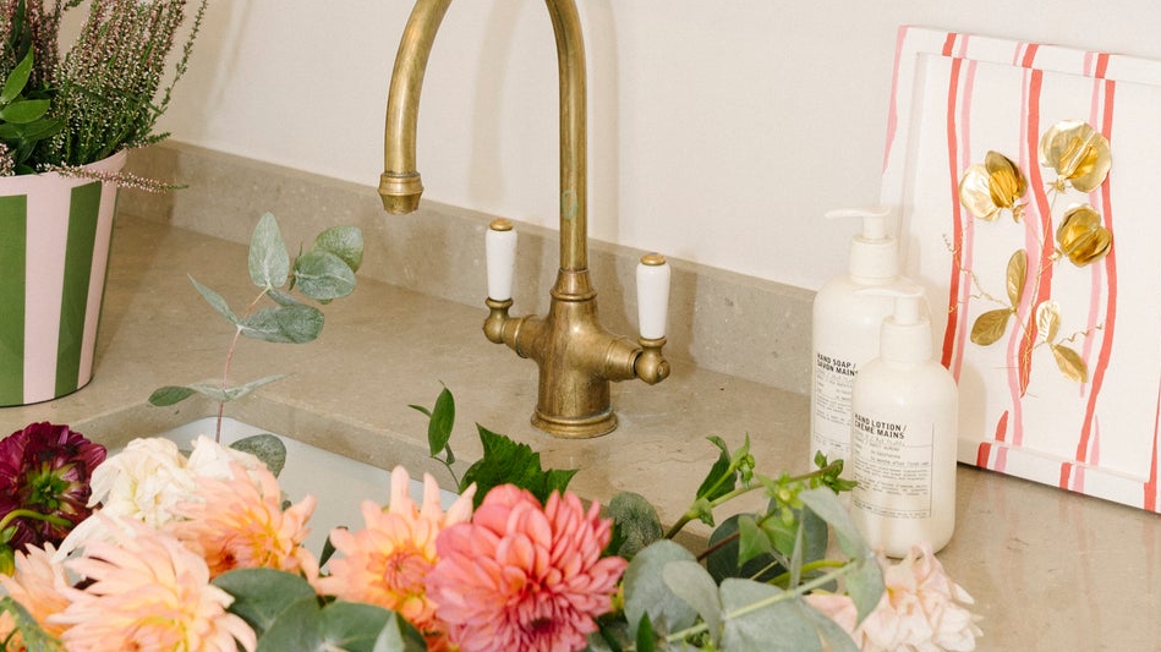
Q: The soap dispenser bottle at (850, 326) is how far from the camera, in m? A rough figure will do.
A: 2.1
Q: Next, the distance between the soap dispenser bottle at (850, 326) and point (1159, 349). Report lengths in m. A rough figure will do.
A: 0.2
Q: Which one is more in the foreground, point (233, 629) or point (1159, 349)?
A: point (233, 629)
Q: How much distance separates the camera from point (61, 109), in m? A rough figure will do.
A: 2.4
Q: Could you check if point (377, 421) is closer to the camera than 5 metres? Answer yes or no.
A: yes
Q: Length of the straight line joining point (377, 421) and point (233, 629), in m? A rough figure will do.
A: 0.5
